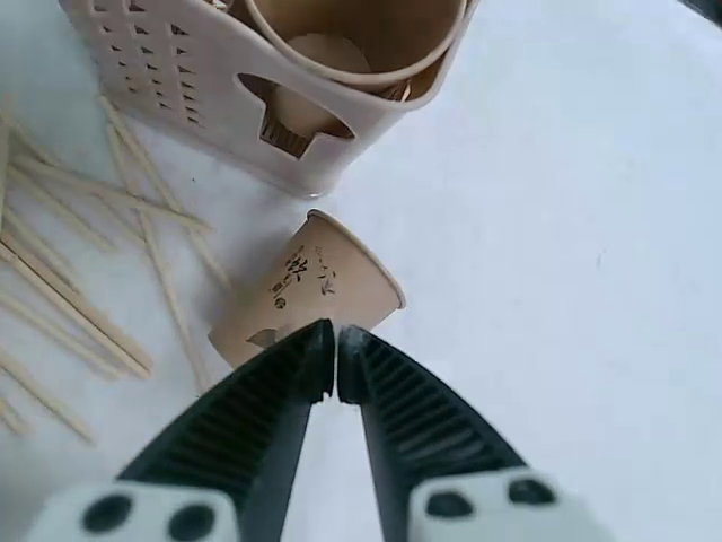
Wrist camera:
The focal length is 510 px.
Point (477, 68) lies at roughly 34.7 centimetres from the camera.
The distance from point (577, 323) to point (552, 219) is 7.4 centimetres.
By my estimate, point (552, 219) is 35.5 centimetres from the camera.
